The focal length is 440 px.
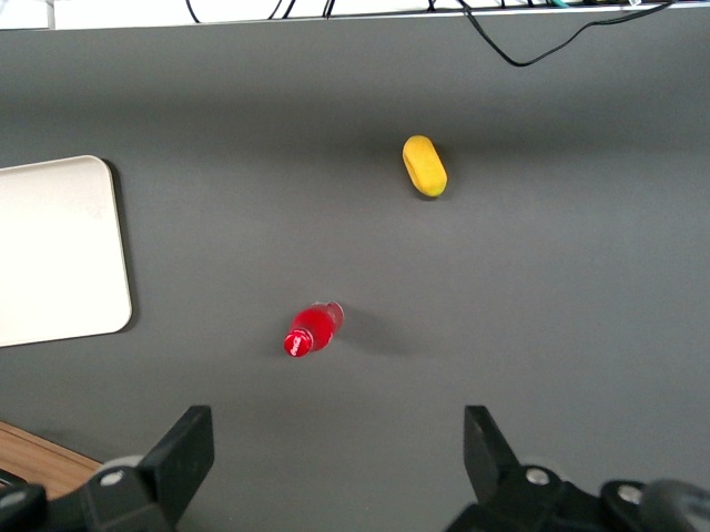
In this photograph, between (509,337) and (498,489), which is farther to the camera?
(509,337)

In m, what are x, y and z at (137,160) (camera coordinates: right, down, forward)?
(-0.335, -0.153, 0.660)

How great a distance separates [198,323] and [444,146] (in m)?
0.444

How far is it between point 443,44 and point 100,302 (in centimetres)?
62.8

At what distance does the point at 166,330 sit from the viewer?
0.665 m

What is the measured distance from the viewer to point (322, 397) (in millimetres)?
651

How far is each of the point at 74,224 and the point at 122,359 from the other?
0.709 ft

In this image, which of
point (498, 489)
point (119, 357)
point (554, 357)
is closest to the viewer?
point (498, 489)

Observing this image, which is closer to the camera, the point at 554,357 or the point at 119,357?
the point at 554,357

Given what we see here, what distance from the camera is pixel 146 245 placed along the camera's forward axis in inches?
26.05

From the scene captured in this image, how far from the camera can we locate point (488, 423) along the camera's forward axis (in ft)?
0.419

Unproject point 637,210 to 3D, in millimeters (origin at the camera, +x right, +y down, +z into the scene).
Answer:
(377, -72, 606)

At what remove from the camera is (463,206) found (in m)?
0.621

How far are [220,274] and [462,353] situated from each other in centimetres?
37.2

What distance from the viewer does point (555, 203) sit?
612mm

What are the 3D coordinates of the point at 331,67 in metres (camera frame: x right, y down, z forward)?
(-0.044, -0.281, 0.634)

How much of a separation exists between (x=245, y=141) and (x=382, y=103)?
0.675ft

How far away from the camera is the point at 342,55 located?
63.2 centimetres

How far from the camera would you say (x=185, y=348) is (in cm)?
66.5

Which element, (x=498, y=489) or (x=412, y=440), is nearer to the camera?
(x=498, y=489)

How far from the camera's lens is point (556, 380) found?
62.5 centimetres

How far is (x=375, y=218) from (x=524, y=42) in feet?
1.037

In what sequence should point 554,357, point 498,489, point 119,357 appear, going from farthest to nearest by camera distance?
point 119,357 > point 554,357 > point 498,489
